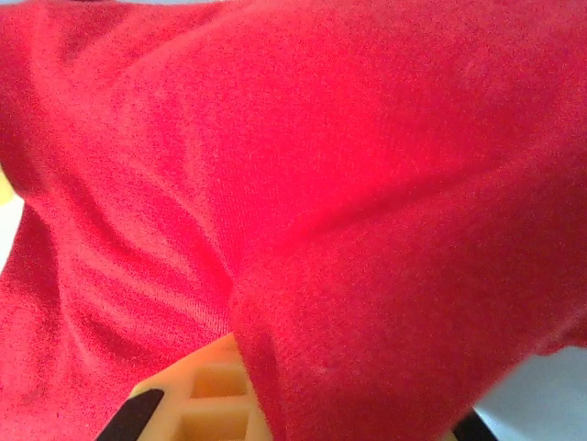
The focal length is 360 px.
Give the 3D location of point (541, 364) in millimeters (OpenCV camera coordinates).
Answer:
(55, 31, 78)

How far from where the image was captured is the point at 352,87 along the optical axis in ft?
0.28

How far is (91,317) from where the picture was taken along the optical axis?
118 millimetres

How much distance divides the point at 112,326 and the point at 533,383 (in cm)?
11.8

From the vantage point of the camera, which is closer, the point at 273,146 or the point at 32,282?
the point at 273,146

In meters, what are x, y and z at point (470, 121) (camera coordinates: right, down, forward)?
(0.038, -0.021, 0.077)

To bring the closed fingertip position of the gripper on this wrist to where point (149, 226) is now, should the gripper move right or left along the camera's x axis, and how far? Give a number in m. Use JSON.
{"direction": "left", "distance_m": 0.044}

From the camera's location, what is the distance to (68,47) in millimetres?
125

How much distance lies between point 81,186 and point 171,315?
5.6cm

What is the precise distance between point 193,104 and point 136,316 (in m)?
0.07

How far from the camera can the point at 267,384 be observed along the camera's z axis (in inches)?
2.66

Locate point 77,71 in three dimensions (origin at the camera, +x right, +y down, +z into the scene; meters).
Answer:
(-0.072, -0.050, 0.121)

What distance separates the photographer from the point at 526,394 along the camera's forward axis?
8.0cm

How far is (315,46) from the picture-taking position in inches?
3.54

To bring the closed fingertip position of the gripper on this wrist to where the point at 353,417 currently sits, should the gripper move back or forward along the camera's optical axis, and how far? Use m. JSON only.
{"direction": "back", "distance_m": 0.035}

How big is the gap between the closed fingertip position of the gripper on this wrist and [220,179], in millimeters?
49

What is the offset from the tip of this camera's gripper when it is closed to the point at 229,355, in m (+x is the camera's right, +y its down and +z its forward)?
(-0.015, -0.005, -0.017)

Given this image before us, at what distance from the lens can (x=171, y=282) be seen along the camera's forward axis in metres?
0.11

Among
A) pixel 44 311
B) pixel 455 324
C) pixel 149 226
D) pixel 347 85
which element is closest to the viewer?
pixel 455 324

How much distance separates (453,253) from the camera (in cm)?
6.8

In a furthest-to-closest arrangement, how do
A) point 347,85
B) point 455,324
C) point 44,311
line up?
point 44,311 → point 347,85 → point 455,324

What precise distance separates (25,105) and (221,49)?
0.283ft

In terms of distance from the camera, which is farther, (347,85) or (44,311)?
(44,311)

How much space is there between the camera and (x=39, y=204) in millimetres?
131

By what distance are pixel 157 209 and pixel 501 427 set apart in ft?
0.35

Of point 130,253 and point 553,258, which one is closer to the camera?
point 553,258

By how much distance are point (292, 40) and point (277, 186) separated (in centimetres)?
3.8
